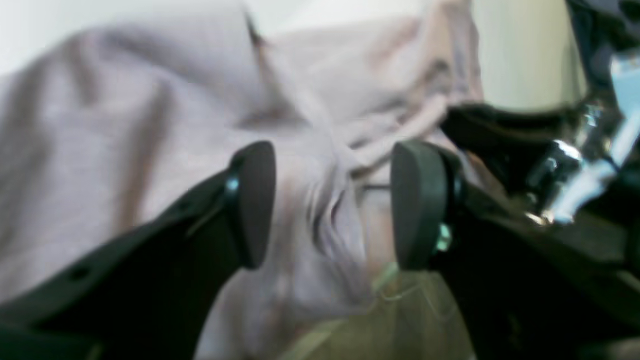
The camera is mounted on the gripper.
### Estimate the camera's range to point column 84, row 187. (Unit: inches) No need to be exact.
5 in.

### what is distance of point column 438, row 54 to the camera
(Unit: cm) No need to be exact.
22 cm.

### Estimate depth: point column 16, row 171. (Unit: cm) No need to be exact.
13 cm.

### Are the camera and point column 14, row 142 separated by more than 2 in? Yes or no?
Yes.

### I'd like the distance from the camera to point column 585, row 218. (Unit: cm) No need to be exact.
22 cm.

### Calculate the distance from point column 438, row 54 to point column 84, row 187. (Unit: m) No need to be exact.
0.23 m.

